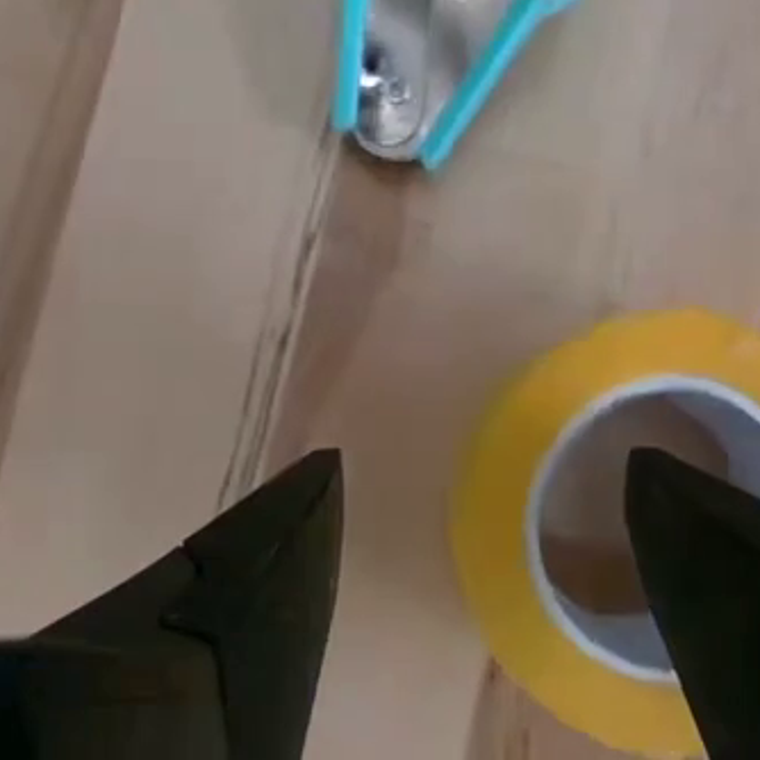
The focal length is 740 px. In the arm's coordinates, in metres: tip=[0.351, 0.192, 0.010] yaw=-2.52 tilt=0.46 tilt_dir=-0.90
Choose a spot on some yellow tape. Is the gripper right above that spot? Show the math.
Yellow tape: at (513, 501)
Going straight down, the gripper lands at: (499, 475)
Error right in the image: about 0.001 m
Error up in the image: about -0.003 m
Image right, in the arm's axes = (cos(yaw), sin(yaw)) = (cos(-2.52), sin(-2.52)) = (-0.813, -0.582)
Image up, in the arm's axes = (-sin(yaw), cos(yaw)) = (0.582, -0.813)
Move = error right * image right + error up * image up = 0.001 * (-0.813, -0.582) + (-0.003) * (0.582, -0.813) = (-0.003, 0.002) m
Target = tip + move = (0.351, 0.192) + (-0.003, 0.002) = (0.348, 0.194) m
Length of the move = sqrt((-0.003)^2 + 0.002^2) = 0.004 m
Lined up (within 0.02 m)? 0.004 < 0.02, so yes
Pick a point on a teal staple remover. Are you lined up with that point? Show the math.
Teal staple remover: at (444, 44)
Going straight down, the gripper lands at: (499, 475)
Error right in the image: about -0.009 m
Error up in the image: about 0.074 m
Image right, in the arm's axes = (cos(yaw), sin(yaw)) = (cos(-2.52), sin(-2.52)) = (-0.813, -0.582)
Image up, in the arm's axes = (-sin(yaw), cos(yaw)) = (0.582, -0.813)
Move = error right * image right + error up * image up = -0.009 * (-0.813, -0.582) + 0.074 * (0.582, -0.813) = (0.050, -0.055) m
Target = tip + move = (0.351, 0.192) + (0.050, -0.055) = (0.401, 0.137) m
Length of the move = sqrt(0.050^2 + (-0.055)^2) = 0.074 m
Lined up (within 0.02 m)? 0.074 >= 0.02, so no
